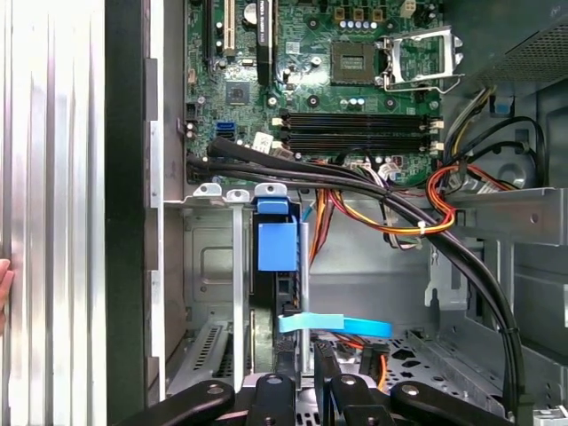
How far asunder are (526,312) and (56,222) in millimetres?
431

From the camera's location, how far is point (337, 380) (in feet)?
0.37

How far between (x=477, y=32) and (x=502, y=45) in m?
0.04

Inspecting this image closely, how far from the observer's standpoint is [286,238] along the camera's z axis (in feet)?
0.63

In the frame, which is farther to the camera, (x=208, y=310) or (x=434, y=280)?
(x=208, y=310)

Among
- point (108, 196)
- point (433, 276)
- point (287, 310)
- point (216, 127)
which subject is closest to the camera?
point (108, 196)

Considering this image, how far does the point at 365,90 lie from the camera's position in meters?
0.34

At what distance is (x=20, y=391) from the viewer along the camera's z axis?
33.4cm

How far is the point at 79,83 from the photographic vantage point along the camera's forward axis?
33.7 cm

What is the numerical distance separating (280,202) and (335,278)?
0.19 m

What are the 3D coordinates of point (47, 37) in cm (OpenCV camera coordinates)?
(-22.8, -17.3, 33.5)

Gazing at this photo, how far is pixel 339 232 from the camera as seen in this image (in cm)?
35.3

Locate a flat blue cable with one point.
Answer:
(335, 324)

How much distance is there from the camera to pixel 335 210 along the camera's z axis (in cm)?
35.3

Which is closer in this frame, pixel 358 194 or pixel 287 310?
pixel 287 310

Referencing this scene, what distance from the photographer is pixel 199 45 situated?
327 mm

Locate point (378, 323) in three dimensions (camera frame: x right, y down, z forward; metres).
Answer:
(0.051, 0.058, 0.191)

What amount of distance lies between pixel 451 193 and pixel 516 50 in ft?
0.41
